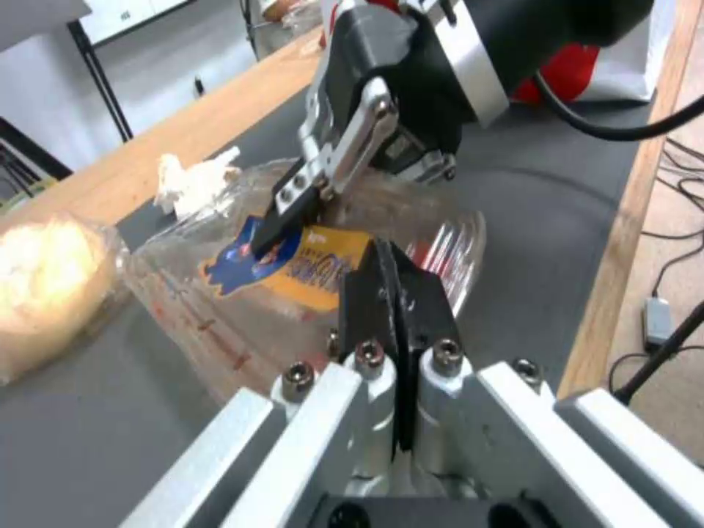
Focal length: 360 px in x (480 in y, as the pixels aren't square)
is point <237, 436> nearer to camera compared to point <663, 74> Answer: yes
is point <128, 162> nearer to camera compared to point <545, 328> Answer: no
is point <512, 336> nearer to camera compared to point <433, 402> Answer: no
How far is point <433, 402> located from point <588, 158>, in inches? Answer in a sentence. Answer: The distance separating point <433, 402> and point <588, 158> is roughly 8.2in.
